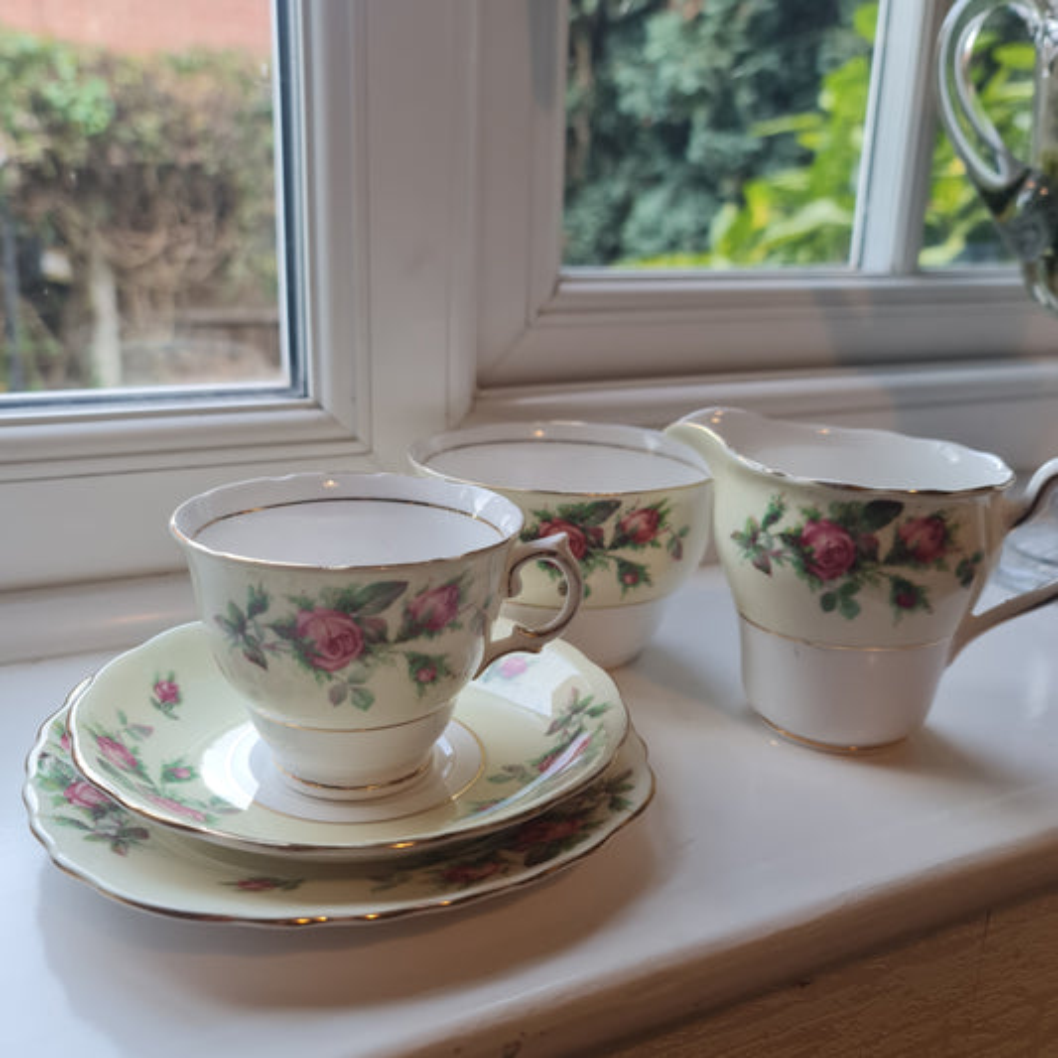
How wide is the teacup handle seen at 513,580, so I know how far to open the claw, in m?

Maybe 0.020 metres.

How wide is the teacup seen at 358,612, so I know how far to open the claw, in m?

Maybe 0.096 metres.

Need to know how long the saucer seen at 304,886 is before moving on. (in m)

It's 0.143 metres long.

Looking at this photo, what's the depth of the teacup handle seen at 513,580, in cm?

About 46.6 centimetres.

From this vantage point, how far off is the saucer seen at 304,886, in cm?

About 41.8 centimetres from the camera.

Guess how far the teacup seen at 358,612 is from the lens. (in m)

I'd estimate 0.429 metres.

